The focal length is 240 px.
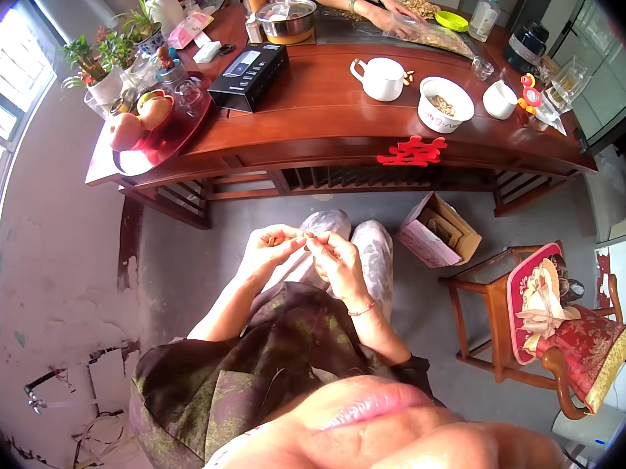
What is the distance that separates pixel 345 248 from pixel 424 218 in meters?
0.694

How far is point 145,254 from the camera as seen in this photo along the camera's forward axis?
1144 mm

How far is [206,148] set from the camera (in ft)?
1.442

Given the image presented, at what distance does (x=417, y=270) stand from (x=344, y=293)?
863 mm

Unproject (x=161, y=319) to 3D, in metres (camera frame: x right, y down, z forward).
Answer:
(-0.813, 0.464, 1.053)

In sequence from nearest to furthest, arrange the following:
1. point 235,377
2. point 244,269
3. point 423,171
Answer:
point 235,377
point 244,269
point 423,171

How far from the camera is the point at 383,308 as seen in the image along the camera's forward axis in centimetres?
54.4

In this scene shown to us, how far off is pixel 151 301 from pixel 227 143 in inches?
44.12

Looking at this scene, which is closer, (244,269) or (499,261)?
(244,269)

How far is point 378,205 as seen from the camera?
1.153m

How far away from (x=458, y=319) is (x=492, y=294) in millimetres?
336

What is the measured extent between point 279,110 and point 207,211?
0.848 meters

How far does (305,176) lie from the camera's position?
97.4 cm

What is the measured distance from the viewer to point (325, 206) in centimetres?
115.0

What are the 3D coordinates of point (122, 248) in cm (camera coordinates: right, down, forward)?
(-102.9, 8.2, 99.7)

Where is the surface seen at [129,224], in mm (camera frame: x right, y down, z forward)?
(-1034, -52, 1063)

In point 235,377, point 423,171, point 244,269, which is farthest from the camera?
point 423,171

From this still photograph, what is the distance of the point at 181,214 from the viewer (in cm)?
94.0

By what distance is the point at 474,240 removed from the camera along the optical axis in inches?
31.95

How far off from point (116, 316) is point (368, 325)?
120.1 centimetres

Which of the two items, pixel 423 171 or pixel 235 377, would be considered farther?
pixel 423 171

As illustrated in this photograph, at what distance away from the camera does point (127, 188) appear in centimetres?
58.0
